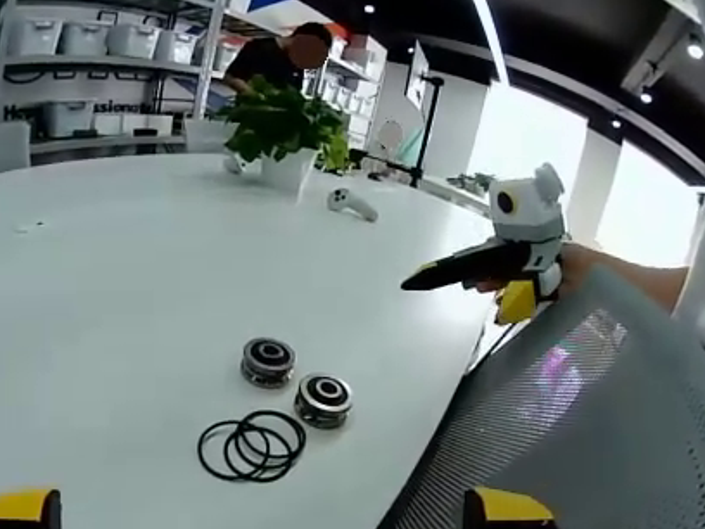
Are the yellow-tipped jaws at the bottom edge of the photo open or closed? Open, spread wide apart
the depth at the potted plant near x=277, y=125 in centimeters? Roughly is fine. 86 cm
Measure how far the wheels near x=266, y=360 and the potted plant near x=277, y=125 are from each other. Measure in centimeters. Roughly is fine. 75 cm
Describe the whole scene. A large white table in a bright indoor room holds two round metal wheel-like parts, some thin black rings, a white handheld controller and a leafy plant in a white pot. On the right, a hand holds a white, black and yellow gripper device above a grey mesh chair. Behind the table, a person in dark clothing stands near shelves of white bins, and there are bright windows on the right.
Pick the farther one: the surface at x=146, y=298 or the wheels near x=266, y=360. The surface at x=146, y=298
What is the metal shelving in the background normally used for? It is normally used for storing and organising things.
